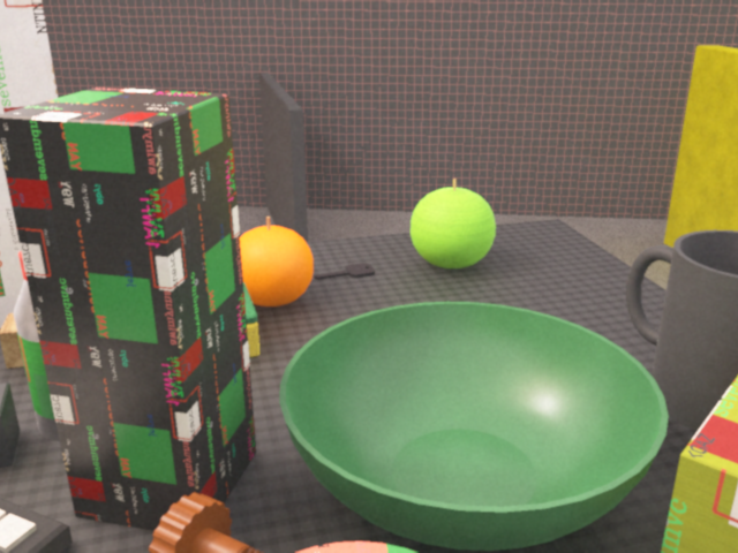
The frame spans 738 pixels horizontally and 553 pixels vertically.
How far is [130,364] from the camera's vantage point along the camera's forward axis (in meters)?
0.319

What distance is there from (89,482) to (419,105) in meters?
2.603

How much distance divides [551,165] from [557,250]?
2.273 m

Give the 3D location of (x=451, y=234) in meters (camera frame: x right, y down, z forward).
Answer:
(0.069, -0.035, 0.613)

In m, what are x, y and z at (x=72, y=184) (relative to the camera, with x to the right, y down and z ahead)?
(-0.116, -0.036, 0.291)

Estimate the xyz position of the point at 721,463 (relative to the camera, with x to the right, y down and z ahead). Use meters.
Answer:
(0.134, 0.071, 0.277)

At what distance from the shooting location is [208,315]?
33.4 cm

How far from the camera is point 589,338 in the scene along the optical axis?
0.414 metres

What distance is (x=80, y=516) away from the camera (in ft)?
1.195

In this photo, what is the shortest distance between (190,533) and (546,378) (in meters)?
0.220

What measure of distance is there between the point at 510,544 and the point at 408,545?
0.204 feet

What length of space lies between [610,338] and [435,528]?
288mm

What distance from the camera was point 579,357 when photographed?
0.420 metres

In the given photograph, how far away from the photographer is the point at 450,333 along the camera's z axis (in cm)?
45.3

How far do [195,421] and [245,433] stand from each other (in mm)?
64

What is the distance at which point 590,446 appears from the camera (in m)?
0.387

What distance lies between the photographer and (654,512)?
365 millimetres

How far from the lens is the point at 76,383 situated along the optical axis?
331 mm
